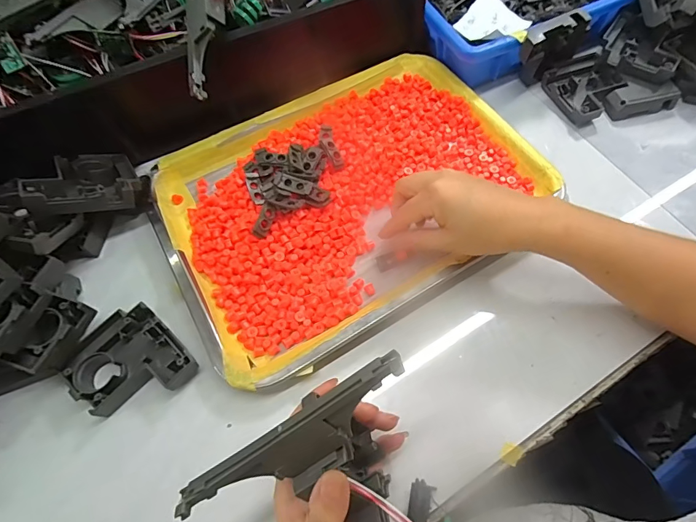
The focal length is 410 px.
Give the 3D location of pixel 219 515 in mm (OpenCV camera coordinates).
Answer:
(-88, 178, 296)

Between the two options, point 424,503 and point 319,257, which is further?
point 319,257

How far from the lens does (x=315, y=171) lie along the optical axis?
15.79 inches

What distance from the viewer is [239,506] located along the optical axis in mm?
298

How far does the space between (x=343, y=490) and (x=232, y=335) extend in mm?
179

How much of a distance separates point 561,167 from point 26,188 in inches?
19.13

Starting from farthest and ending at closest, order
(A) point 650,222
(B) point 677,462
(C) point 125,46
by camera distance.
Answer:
(B) point 677,462, (C) point 125,46, (A) point 650,222

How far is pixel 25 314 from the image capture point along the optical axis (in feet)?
1.06

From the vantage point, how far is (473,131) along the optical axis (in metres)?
0.42

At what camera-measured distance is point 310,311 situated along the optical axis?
35.0 centimetres

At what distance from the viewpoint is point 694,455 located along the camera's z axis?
599 mm

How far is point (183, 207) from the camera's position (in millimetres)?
421

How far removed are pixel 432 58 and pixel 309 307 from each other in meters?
0.33

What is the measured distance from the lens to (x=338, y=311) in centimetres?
34.3

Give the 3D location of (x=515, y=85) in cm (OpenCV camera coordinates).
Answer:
(20.0, -21.0, 46.5)

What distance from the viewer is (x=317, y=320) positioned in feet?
1.14

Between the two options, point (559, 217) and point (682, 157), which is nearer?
point (559, 217)

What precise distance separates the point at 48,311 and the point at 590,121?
1.785ft

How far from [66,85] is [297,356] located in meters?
0.34

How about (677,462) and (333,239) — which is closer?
(333,239)

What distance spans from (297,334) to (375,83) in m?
0.30

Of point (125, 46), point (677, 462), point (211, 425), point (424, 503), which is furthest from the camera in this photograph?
point (677, 462)

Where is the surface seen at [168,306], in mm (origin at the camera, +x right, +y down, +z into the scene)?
(-157, 40, 382)
